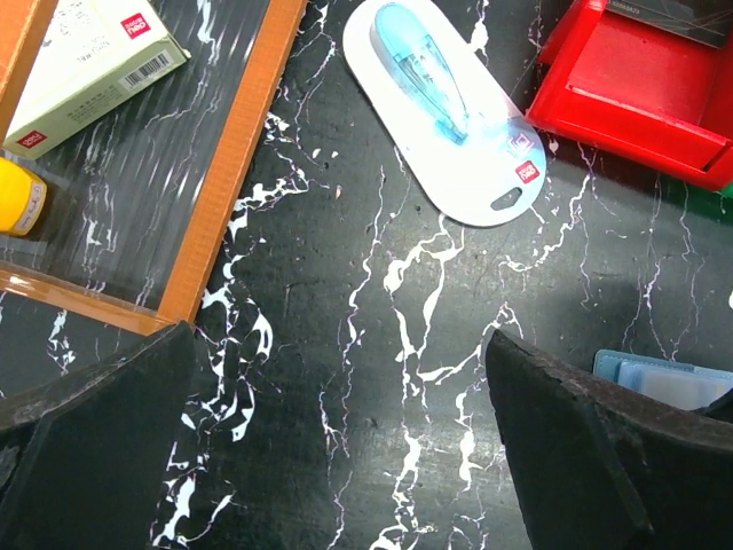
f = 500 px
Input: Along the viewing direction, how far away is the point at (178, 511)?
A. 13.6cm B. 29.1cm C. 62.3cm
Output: B
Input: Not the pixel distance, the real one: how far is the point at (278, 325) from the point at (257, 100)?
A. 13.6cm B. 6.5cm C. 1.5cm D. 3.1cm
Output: A
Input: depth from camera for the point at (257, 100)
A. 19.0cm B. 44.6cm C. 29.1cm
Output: C
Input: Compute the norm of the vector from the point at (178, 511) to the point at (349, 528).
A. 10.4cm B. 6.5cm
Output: A
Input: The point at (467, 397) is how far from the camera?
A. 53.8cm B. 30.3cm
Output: B
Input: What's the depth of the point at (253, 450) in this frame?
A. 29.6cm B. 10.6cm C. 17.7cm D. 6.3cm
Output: A
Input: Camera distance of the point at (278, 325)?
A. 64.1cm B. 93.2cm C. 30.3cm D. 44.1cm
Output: C
